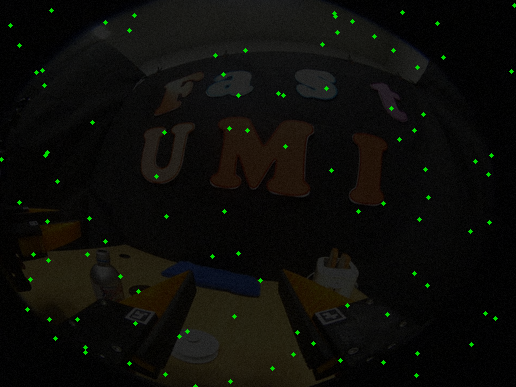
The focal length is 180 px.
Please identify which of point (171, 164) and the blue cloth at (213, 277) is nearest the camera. the blue cloth at (213, 277)
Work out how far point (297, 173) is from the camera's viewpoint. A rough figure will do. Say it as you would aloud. fifty-five centimetres
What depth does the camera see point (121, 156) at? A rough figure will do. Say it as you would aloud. sixty-seven centimetres
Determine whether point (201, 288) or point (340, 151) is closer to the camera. point (201, 288)
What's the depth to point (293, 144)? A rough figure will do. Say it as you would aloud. fifty-six centimetres
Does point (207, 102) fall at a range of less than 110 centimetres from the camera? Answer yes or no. yes
